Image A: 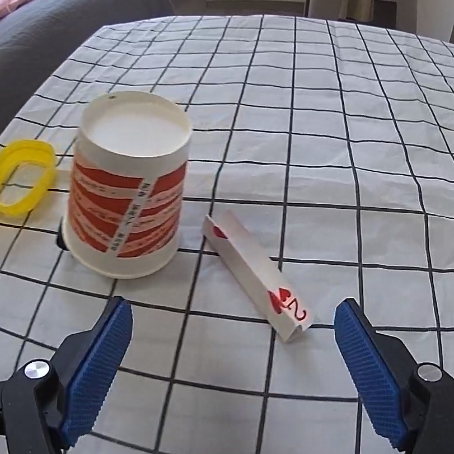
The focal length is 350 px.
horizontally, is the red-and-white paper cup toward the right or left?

left

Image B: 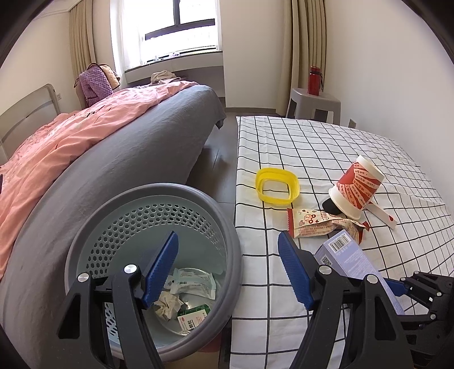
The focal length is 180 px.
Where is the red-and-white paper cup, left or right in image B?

right

